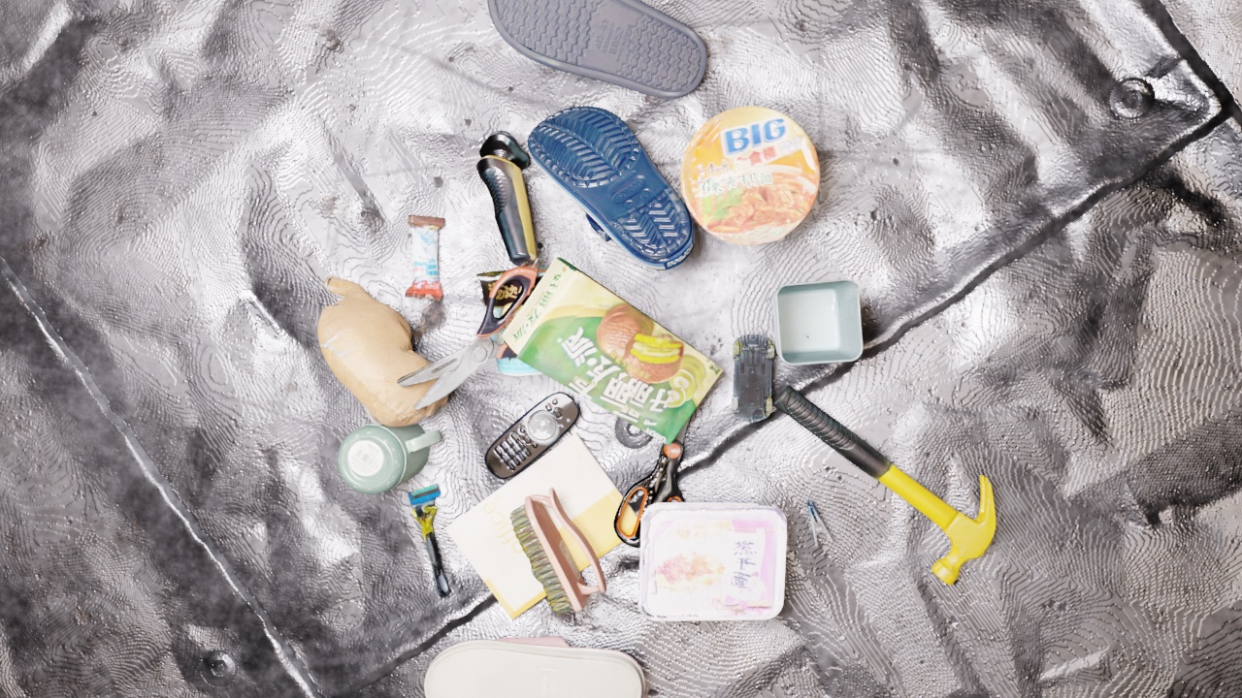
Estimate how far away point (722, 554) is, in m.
1.021
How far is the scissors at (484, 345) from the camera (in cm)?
99.1
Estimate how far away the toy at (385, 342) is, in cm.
104.9
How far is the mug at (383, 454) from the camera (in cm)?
106.8
